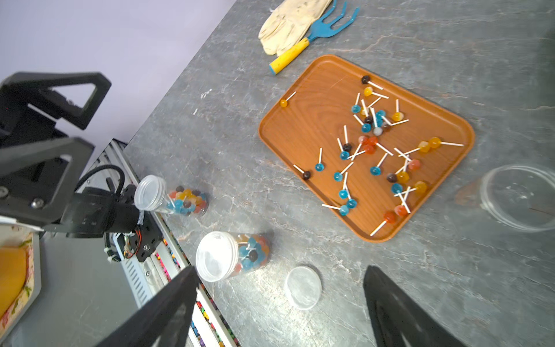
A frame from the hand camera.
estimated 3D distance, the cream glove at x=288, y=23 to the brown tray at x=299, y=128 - 27.8 cm
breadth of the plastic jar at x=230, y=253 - 5.5 cm
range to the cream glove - 48.4 cm
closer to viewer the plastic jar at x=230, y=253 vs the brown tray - The plastic jar
